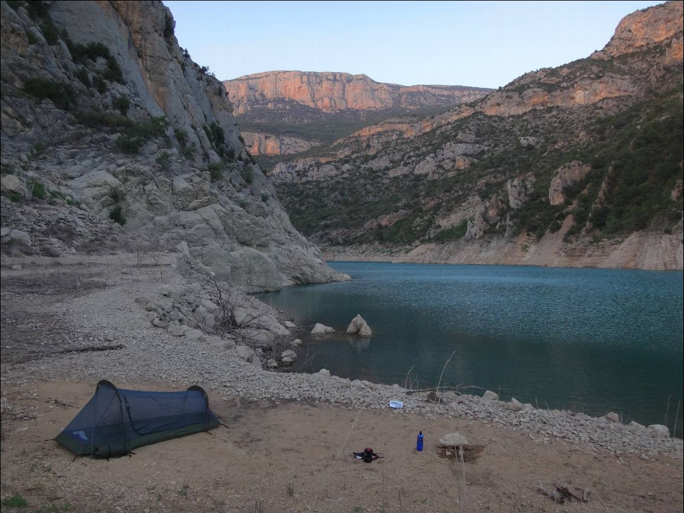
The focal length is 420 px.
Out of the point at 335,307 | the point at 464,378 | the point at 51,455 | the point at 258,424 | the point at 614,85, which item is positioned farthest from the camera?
the point at 614,85

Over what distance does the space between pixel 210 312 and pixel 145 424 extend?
9.30 metres

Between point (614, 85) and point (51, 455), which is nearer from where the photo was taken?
point (51, 455)

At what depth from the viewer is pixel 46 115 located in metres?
16.4

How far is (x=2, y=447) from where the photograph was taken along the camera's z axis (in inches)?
133

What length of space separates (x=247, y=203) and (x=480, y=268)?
120ft

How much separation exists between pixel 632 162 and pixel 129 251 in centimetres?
3849

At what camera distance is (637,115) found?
172ft

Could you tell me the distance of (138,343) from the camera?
909 cm

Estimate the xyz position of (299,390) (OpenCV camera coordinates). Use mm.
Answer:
(-883, 2809, 8719)

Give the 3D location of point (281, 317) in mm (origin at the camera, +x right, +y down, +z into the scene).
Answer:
(-3058, 3073, 20875)

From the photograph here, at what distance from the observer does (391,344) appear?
663 inches

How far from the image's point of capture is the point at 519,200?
202 feet

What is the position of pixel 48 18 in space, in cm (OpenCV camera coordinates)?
(-1510, -1224, 2138)

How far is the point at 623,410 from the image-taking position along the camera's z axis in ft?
33.3

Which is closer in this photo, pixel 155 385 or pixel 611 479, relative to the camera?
pixel 611 479

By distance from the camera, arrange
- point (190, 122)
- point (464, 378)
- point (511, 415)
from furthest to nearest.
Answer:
1. point (190, 122)
2. point (464, 378)
3. point (511, 415)

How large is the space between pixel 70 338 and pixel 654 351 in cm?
1818

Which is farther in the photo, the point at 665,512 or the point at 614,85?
the point at 614,85

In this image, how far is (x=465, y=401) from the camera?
8906 millimetres

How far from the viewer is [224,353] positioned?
10.4 metres

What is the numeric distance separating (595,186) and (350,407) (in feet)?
163

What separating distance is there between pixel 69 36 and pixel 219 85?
2071cm
